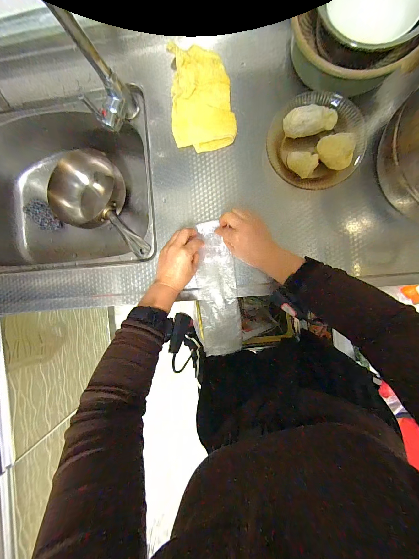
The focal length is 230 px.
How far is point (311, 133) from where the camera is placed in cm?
44.2

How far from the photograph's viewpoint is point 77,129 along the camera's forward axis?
0.632m

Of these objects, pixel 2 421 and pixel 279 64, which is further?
pixel 2 421

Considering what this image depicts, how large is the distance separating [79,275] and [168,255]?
247mm

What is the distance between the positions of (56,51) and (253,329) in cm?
80.1

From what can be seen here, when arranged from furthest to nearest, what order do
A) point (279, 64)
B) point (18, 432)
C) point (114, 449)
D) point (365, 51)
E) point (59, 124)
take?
point (18, 432)
point (59, 124)
point (279, 64)
point (365, 51)
point (114, 449)

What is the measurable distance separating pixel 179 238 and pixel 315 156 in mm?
301

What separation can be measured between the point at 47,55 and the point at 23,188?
1.197 ft

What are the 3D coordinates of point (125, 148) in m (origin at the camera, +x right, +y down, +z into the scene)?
(-0.243, -0.379, 0.662)

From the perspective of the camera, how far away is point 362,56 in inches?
16.05

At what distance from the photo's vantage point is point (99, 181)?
0.703 metres

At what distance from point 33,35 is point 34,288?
0.542 metres

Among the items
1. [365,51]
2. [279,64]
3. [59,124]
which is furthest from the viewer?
[59,124]

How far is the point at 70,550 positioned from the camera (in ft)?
0.623

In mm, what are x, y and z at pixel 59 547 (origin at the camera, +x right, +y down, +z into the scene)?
(-122, 217, 185)

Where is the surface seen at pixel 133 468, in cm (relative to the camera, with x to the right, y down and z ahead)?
(-8.7, 21.6, 26.1)

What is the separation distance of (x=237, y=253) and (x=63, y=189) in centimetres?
55.8

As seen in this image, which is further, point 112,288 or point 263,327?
point 263,327

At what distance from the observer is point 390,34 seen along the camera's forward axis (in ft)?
1.255

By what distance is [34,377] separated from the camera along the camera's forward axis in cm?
75.6

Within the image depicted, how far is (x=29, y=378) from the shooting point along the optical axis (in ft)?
2.422

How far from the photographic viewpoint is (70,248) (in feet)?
2.344

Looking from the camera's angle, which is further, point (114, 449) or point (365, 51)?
point (365, 51)
